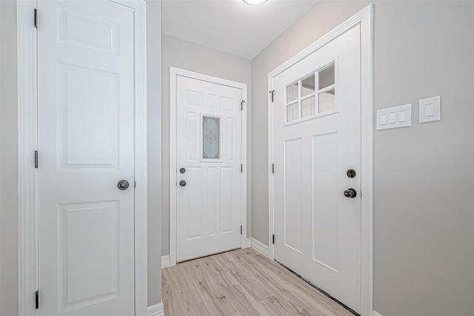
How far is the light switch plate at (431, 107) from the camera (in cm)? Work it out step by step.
Opposite edges: (429, 97), (429, 122)
Actual size ≈ 12.8 cm
Size in the image = 122 - 97 = 25 px
Focal length ≈ 200 px
Depth = focal length * actual size / size in the image = 200 * 12.8 / 25 = 102.4 cm
